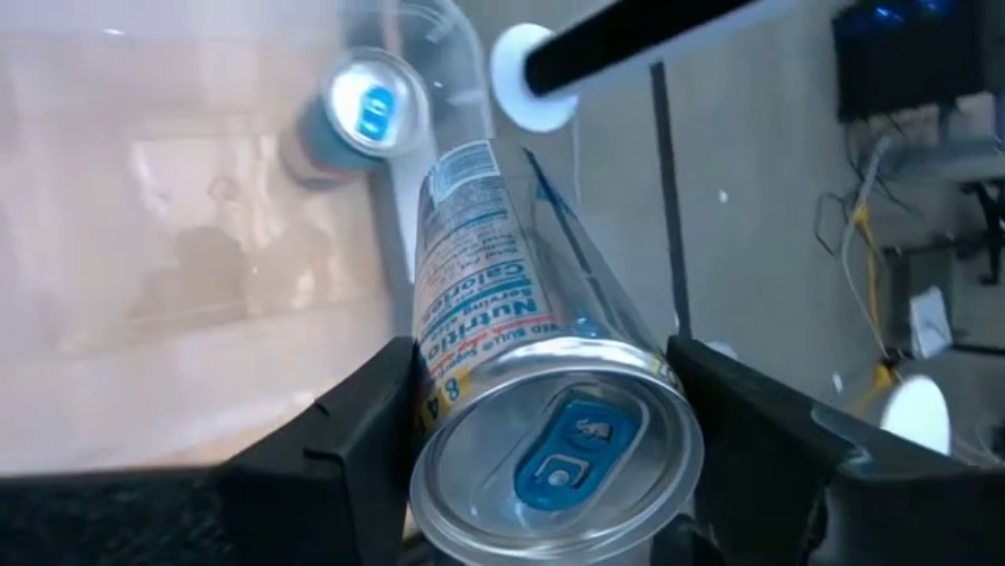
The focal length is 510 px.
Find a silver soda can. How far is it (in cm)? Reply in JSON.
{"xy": [556, 472], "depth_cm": 10.1}
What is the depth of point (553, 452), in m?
0.099
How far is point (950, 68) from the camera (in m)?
1.944
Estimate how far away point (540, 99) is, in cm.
46.2
